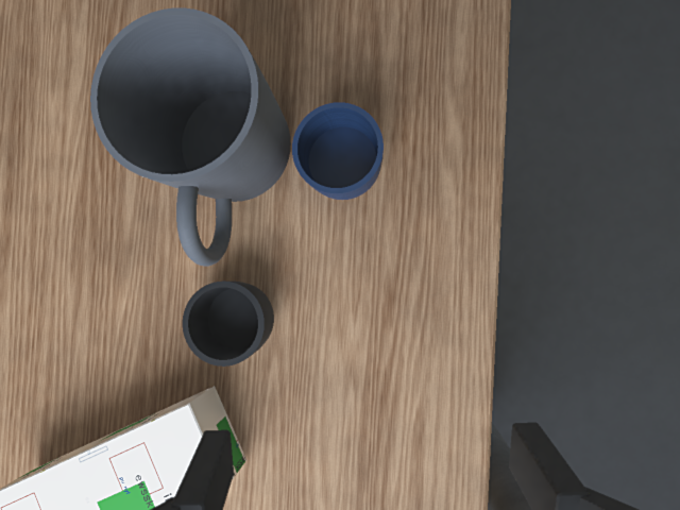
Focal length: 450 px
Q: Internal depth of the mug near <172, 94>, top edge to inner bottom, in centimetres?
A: 8.4 cm.
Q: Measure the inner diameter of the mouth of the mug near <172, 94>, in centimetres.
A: 7.8 cm.
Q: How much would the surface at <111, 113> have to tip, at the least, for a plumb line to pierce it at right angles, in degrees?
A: 89 degrees.
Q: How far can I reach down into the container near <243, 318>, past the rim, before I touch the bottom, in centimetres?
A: 2.8 cm.
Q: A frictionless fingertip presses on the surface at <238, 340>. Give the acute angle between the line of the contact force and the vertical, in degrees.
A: 0 degrees.
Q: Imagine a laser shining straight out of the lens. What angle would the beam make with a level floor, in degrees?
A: 84 degrees.
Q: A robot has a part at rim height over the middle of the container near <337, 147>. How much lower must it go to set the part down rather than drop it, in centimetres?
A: 3.1 cm.
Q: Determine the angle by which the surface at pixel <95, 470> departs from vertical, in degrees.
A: 90 degrees.
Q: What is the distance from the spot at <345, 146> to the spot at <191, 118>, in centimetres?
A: 10.7 cm.
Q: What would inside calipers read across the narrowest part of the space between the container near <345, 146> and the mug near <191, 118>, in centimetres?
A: 0.7 cm.
